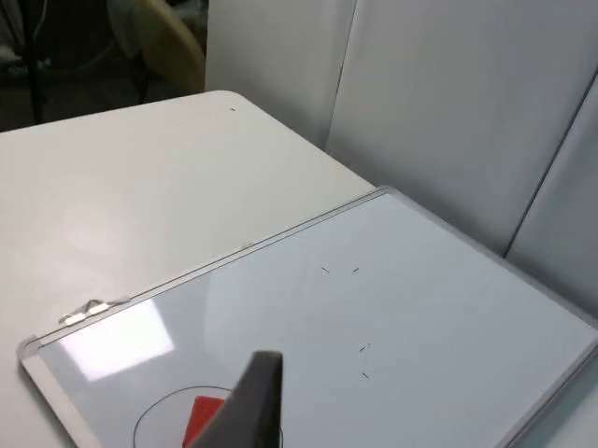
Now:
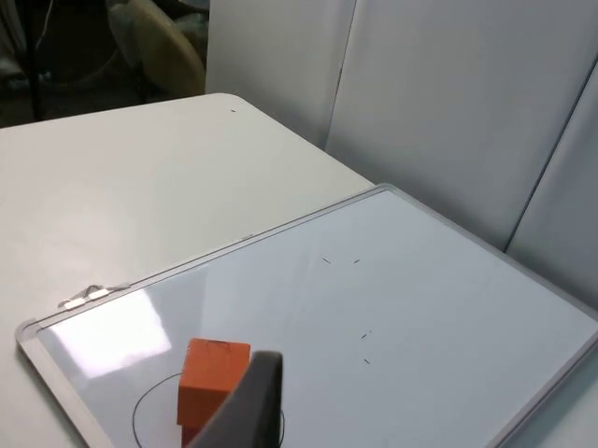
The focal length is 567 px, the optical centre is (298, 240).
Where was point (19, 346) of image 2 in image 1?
[20, 364]
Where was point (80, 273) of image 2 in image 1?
[81, 285]
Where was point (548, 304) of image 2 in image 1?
[548, 312]
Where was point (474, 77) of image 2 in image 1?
[475, 82]
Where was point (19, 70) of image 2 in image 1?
[18, 58]
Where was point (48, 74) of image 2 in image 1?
[47, 60]
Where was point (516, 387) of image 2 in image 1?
[514, 400]
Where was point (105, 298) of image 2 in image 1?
[105, 312]
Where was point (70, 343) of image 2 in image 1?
[71, 359]
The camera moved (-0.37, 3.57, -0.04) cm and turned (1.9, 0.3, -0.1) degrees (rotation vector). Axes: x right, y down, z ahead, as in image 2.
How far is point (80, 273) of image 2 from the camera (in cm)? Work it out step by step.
In image 1: (81, 285)
Lens distortion: small
Corrected for the turn = (81, 285) rotated by (-1.9, -0.3, 0.1) degrees = (77, 304)
Shift in y = 304 − 273 = 31 px
Pixels from centre = 304 − 240 = 64 px
Depth = (focal length × move down − pixels from centre × move ahead) / shift = (567 × 3.57 − 64 × (-0.04)) / 31 = (2024.19 − (-2.56)) / 31 = 2026.75 / 31 = 65.4 cm
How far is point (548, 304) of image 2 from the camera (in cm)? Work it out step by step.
In image 1: (548, 312)
Lens distortion: small
Corrected for the turn = (548, 312) rotated by (-1.9, -0.3, 0.1) degrees = (546, 331)
Shift in y = 331 − 304 = 27 px
Pixels from centre = 331 − 240 = 91 px
Depth = (focal length × move down − pixels from centre × move ahead) / shift = (567 × 3.57 − 91 × (-0.04)) / 27 = (2024.19 − (-3.64)) / 27 = 2027.83 / 27 = 75.1 cm
